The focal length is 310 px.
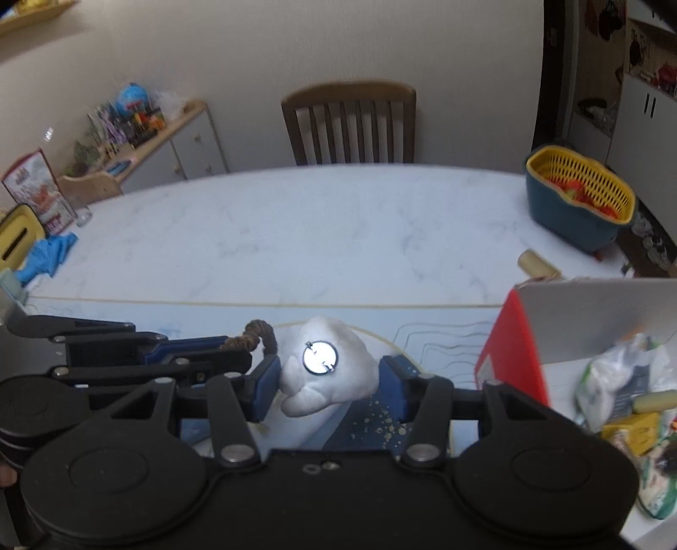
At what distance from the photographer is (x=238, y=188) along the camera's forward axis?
1.720 ft

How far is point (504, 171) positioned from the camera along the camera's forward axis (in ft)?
3.694

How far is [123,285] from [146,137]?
2.340 feet

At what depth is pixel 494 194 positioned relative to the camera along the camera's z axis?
425mm

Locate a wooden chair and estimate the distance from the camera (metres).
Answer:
[350,92], 0.915 metres

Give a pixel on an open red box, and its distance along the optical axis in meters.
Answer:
(513, 351), 0.164 meters

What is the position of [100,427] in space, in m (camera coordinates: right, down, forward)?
(-0.054, 0.032, 0.054)

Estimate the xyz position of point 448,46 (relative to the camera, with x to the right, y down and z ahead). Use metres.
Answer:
(0.405, -0.837, 0.795)

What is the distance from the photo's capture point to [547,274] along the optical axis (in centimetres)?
29.8

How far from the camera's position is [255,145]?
1.166m

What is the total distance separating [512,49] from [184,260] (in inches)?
48.37

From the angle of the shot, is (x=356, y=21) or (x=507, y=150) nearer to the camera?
(x=356, y=21)

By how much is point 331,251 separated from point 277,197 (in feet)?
0.543

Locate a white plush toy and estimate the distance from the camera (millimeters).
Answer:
(328, 367), 134 millimeters

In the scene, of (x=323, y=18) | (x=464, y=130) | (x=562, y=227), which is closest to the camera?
(x=562, y=227)

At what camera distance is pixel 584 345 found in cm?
21.1

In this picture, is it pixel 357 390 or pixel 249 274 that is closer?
pixel 357 390

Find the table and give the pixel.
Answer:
[318, 237]

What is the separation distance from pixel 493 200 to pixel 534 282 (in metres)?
0.296

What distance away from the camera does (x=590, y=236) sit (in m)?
0.295

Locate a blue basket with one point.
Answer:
(572, 215)

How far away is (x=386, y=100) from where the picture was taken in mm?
909
